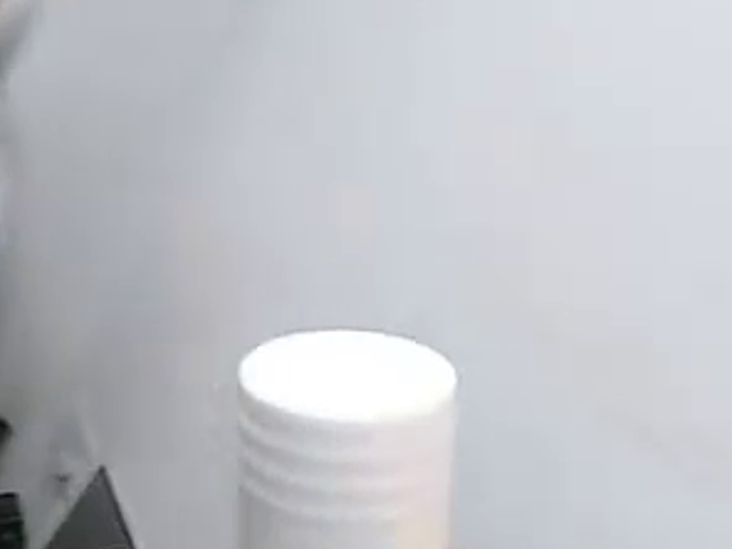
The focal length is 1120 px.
Operator: Quick one: the spot at pixel (349, 505) or the spot at pixel (332, 263), which is farther out from the camera?
Robot: spot at pixel (332, 263)
